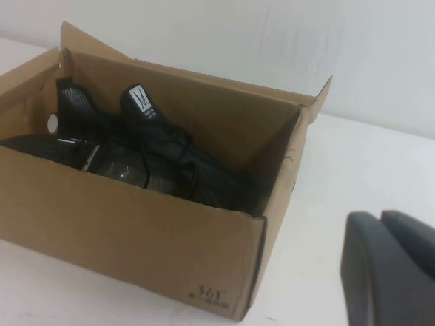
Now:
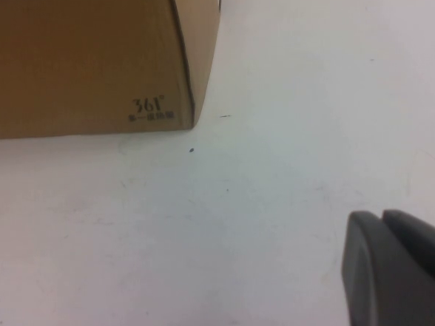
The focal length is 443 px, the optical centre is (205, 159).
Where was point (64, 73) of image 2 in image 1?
[152, 247]
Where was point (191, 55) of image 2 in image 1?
[261, 269]
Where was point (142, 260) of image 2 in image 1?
out of view
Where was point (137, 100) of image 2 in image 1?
[202, 286]
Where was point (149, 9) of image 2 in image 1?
[243, 237]
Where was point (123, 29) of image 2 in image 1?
[215, 240]
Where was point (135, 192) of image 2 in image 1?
out of view
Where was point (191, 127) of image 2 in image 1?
[240, 320]
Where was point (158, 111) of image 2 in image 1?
[216, 299]
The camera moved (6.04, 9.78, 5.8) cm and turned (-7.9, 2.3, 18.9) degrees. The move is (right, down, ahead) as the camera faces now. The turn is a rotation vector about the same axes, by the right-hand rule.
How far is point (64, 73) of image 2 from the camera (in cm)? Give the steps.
Same point in image 1: (152, 247)
Lens distortion: small
With the camera's turn undone = (152, 247) rotated by (7.9, -2.3, -18.9) degrees = (156, 201)
Disparity in y = 201 − 73 = 128 px
Pixels from centre = 201 − 159 = 42 px
Depth = (focal length × move down − pixels from centre × move ahead) ÷ disparity = (443 × 9.78 − 42 × 5.8) ÷ 128 = (4332.54 − 243.6) ÷ 128 = 4088.94 ÷ 128 = 31.9 cm
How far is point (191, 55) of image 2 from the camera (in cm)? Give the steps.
Same point in image 1: (261, 269)
Lens distortion: small
With the camera's turn undone = (261, 269) rotated by (7.9, -2.3, -18.9) degrees = (264, 186)
Disparity in y = 186 − 55 = 131 px
Pixels from centre = 186 − 159 = 27 px
Depth = (focal length × move down − pixels from centre × move ahead) ÷ disparity = (443 × 9.78 − 27 × 5.8) ÷ 131 = (4332.54 − 156.6) ÷ 131 = 4175.94 ÷ 131 = 31.9 cm
